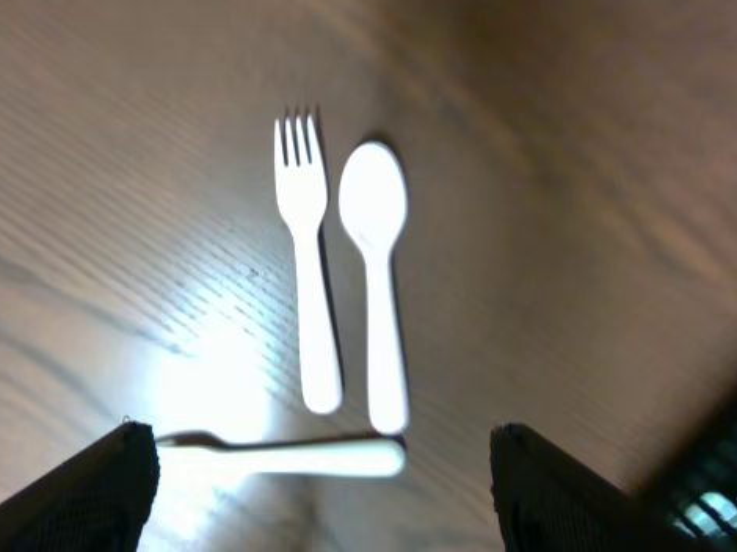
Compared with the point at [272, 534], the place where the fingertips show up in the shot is higher.
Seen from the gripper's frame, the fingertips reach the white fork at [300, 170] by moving 0.8 centimetres to the left, 0.3 centimetres up and 18.6 centimetres forward.
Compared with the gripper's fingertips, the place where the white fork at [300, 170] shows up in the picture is higher.
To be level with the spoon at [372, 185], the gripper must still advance 18.1 centimetres.
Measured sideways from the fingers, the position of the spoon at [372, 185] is 2.9 centimetres to the right.
